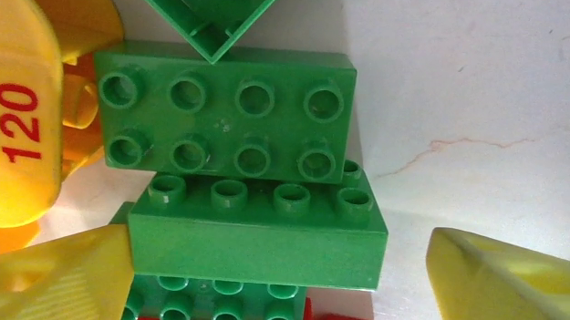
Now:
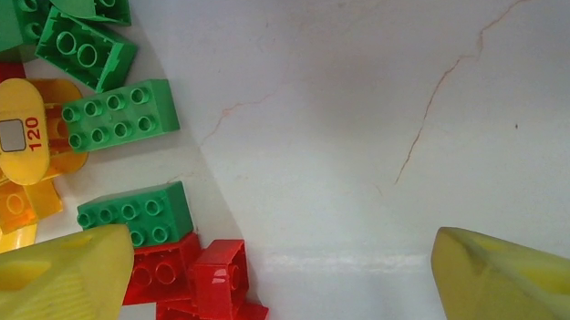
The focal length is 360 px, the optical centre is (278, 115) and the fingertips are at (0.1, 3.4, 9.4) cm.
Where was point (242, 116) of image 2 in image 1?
[464, 157]
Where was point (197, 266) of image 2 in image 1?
out of view
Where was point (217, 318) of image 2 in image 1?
out of view
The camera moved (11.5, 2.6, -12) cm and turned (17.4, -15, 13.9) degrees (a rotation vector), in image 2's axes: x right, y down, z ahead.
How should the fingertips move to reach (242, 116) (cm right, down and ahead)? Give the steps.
In image 1: (464, 157)
Lens distortion: small
Corrected for the turn = (464, 157) rotated by (-17.4, 15, -13.9) degrees = (649, 222)
Shift in x = 649 - 242 = 407 px
Pixels from centre = 649 - 278 = 371 px
Depth = (focal length × move right - pixels from centre × move ahead) / shift = (360 × 11.5 - 371 × (-12)) / 407 = (4140 - (-4452)) / 407 = 8592 / 407 = 21.1 cm
Right of the camera = (x - centre x) × depth / focal length = (242 - 278) × 21.1 / 360 = -2.1 cm
Down from the camera = (y - centre y) × depth / focal length = (116 - 115) × 21.1 / 360 = 0.1 cm
Offset = (right, down, depth) - fingertips = (-2.1, 0.1, 21.1) - (0.1, 3.4, 9.4) = (-2.2, -3.3, 11.7) cm
Between the fingers? no
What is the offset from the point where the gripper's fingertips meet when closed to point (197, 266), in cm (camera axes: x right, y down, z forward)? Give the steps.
In image 1: out of view, so can't triangulate
Depth ≈ 18.8 cm
Right of the camera = (x - centre x) × depth / focal length = (197 - 278) × 18.8 / 360 = -4.2 cm
Down from the camera = (y - centre y) × depth / focal length = (266 - 115) × 18.8 / 360 = 7.9 cm
Offset = (right, down, depth) - fingertips = (-4.2, 7.9, 18.8) - (0.1, 3.4, 9.4) = (-4.3, 4.5, 9.4) cm
Between the fingers? no
